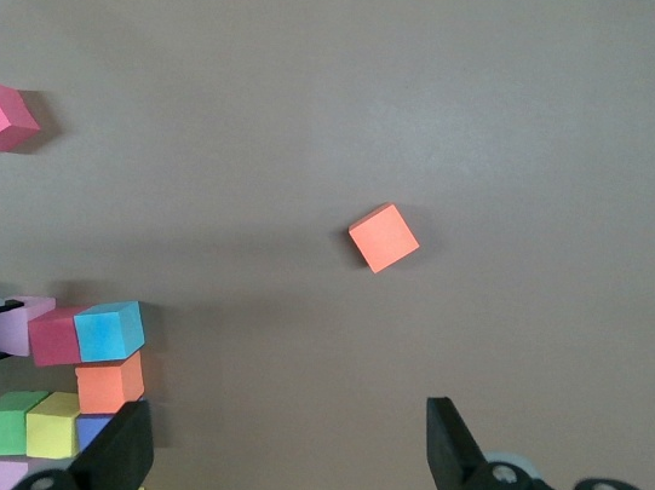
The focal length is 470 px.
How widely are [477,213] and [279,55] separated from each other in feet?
1.061

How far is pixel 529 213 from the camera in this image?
0.601 metres

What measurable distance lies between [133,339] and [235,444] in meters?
0.206

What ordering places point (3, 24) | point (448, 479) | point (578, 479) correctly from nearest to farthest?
point (448, 479), point (3, 24), point (578, 479)

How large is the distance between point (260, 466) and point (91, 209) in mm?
425

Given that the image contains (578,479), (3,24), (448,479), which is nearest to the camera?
(448,479)

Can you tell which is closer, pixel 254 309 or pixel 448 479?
pixel 448 479

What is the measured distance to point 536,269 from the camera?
0.610 metres

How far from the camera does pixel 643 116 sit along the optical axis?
1.900 ft

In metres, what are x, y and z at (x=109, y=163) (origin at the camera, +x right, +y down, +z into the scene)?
(-0.288, -0.107, 0.610)

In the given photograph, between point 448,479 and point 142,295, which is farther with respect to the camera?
point 142,295

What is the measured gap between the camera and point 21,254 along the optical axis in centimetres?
63.0

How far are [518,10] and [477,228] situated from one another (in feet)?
0.893

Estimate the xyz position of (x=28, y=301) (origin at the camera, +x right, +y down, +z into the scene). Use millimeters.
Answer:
(-392, 75, 605)

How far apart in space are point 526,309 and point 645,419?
0.735 ft

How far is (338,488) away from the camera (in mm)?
662

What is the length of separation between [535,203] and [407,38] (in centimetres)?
26.5

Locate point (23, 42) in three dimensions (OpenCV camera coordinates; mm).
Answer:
(-394, -262, 590)

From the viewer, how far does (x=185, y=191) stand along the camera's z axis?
0.612 m

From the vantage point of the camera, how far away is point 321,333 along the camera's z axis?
2.072 ft

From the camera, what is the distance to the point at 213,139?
601 millimetres

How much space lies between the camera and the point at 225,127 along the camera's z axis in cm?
59.9

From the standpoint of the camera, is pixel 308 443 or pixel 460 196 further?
pixel 308 443
